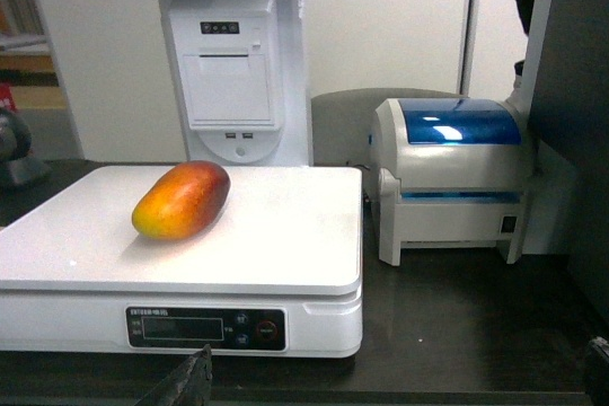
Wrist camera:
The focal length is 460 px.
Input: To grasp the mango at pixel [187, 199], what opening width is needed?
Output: 0.060 meters
